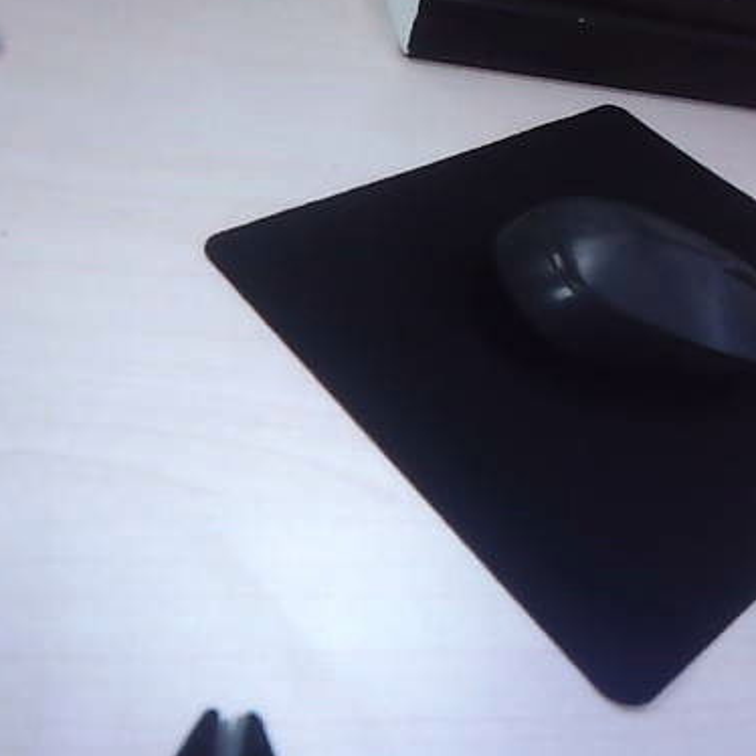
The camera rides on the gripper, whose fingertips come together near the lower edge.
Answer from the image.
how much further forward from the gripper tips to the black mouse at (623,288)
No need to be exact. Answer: 18cm forward.
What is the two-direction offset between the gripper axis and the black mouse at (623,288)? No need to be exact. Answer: 9cm right, 3cm down.
